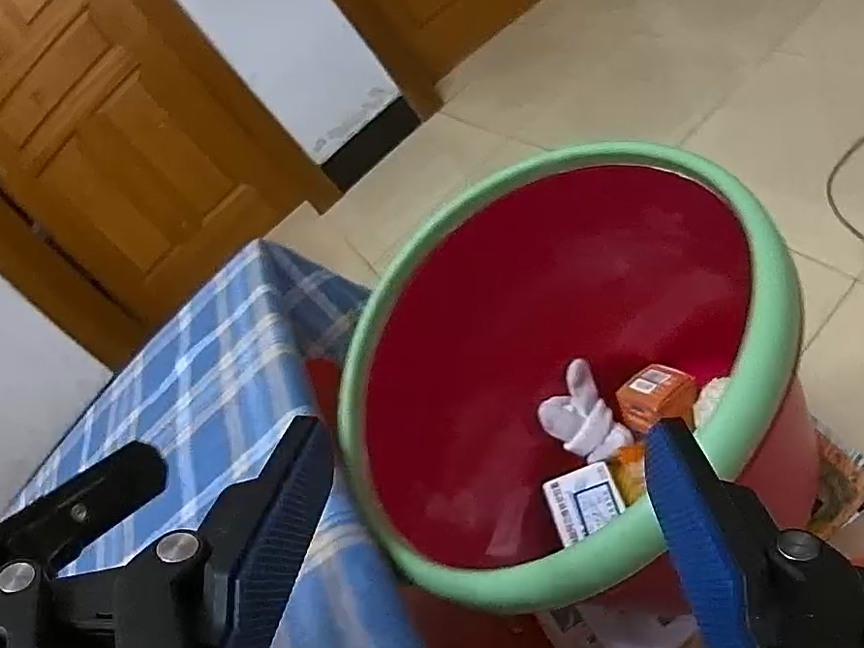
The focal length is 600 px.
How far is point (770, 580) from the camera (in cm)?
6.9
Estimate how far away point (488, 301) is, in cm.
39.1
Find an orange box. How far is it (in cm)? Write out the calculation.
Pixel: (661, 393)
Edges: (617, 406), (698, 389)
Apparent size = √((698 - 617)² + (406 - 389)²) = 83 px
Actual size ≈ 6.3 cm
Distance from the camera = focal length × actual size / apparent size = 600 × 6.3 / 83 = 45.5 cm
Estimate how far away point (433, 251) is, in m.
0.366
